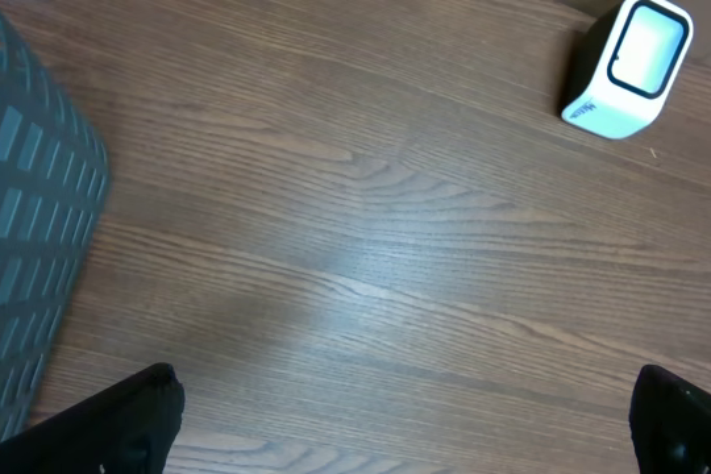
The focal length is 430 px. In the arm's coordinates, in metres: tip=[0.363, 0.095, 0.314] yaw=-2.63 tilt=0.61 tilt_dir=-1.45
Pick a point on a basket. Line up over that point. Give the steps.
Basket: pixel (21, 225)
Where the gripper would land: (302, 307)
Error right in the image ≈ -0.161 m
Error up in the image ≈ 0.054 m
Image right, in the arm's axes = (cos(yaw), sin(yaw)) = (cos(-2.63), sin(-2.63)) = (-0.872, -0.490)
Image up, in the arm's axes = (-sin(yaw), cos(yaw)) = (0.490, -0.872)
Move = error right × image right + error up × image up = -0.161 × (-0.872, -0.490) + 0.054 × (0.490, -0.872) = (0.167, 0.032) m
Target = tip + move = (0.363, 0.095) + (0.167, 0.032) = (0.530, 0.127) m
Distance to move = √(0.167² + 0.032²) = 0.170 m
Lined up to begin with (within 0.02 m)? 0.170 ≥ 0.02, so no
